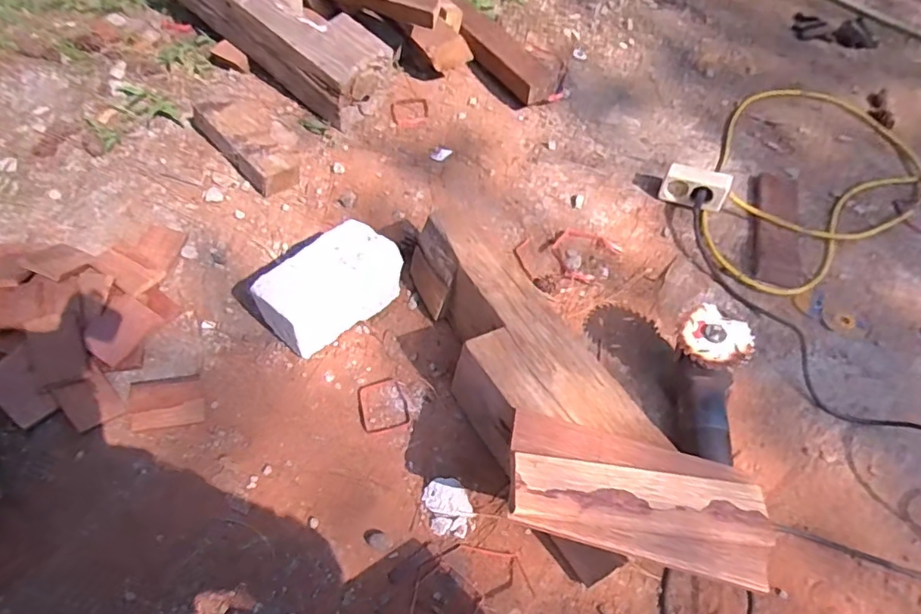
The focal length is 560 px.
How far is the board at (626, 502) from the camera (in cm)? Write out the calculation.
Edge pixels: (510, 465), (775, 537)
Real size ≈ 28.5 cm
Apparent size = sqrt((775 - 510)^2 + (537 - 465)^2) = 275 px
Distance = focal length * real size / apparent size = 560 * 28.5 / 275 = 58.0 cm
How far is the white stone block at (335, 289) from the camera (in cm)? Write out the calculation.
Edge pixels: (268, 328), (396, 245)
Real size ≈ 22.0 cm
Apparent size = sqrt((396 - 268)^2 + (328 - 245)^2) = 153 px
Distance = focal length * real size / apparent size = 560 * 22.0 / 153 = 80.5 cm
